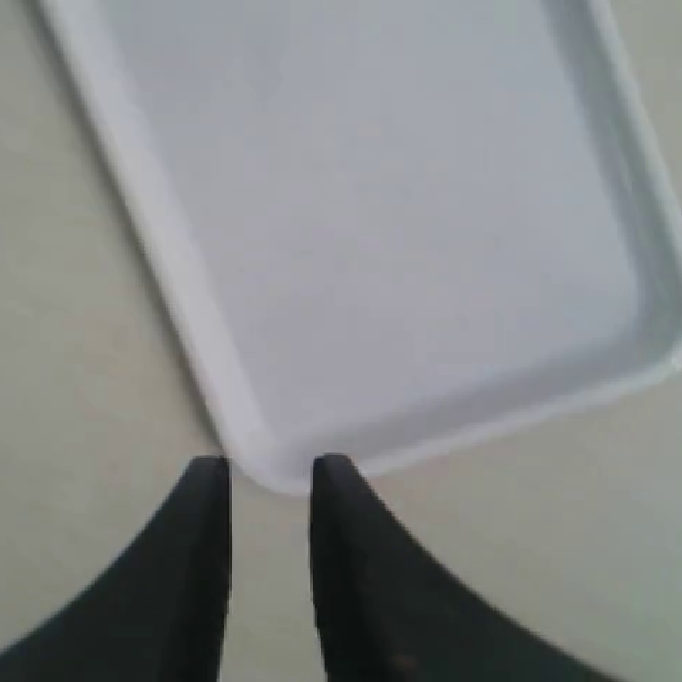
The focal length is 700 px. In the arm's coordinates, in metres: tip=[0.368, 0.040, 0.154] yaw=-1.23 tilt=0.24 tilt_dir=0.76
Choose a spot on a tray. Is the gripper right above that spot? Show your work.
Tray: at (404, 206)
Spot straight below the gripper: (303, 339)
Error right in the image ≈ 0.039 m
Error up in the image ≈ 0.056 m
Image right, in the arm's axes = (cos(yaw), sin(yaw)) = (cos(-1.23), sin(-1.23)) = (0.334, -0.942)
Image up, in the arm's axes = (-sin(yaw), cos(yaw)) = (0.942, 0.334)
Move = error right × image right + error up × image up = 0.039 × (0.334, -0.942) + 0.056 × (0.942, 0.334) = (0.066, -0.018) m
New position = tip + move = (0.368, 0.040) + (0.066, -0.018) = (0.434, 0.022) m
Length of the move = √(0.066² + (-0.018)²) = 0.068 m
Lined up (within 0.02 m)? 0.068 ≥ 0.02, so no
